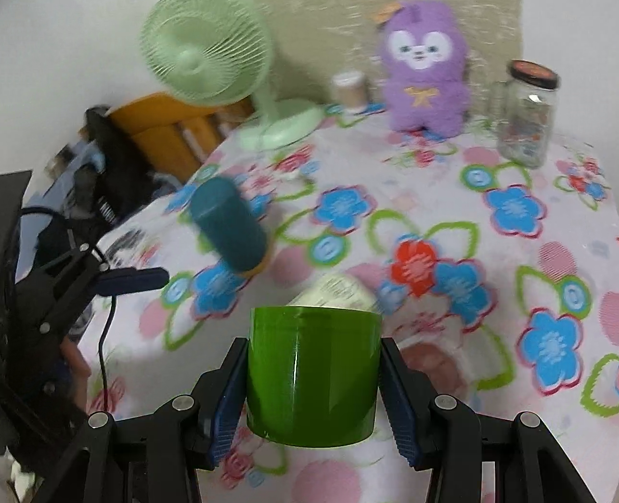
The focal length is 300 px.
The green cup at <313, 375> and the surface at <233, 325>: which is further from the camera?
The surface at <233, 325>

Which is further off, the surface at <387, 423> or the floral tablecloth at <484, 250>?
The floral tablecloth at <484, 250>

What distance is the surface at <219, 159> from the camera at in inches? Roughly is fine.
Approx. 21 inches

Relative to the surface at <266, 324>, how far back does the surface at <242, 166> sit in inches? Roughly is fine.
Approx. 16 inches

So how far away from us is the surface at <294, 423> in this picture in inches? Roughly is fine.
Approx. 3 inches

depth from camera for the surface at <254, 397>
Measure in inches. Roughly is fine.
Approx. 4 inches

